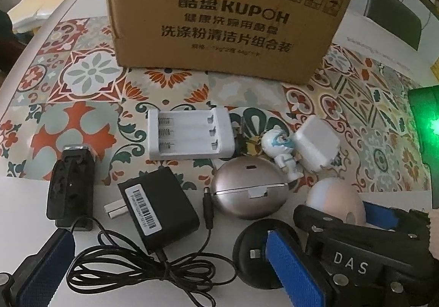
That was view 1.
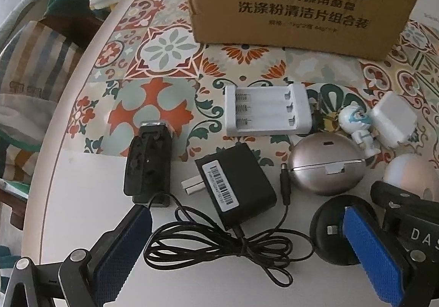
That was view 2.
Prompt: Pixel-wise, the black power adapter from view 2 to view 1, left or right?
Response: left

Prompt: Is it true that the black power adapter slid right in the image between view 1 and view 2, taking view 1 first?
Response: yes

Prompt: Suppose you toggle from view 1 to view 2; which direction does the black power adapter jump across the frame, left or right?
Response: right

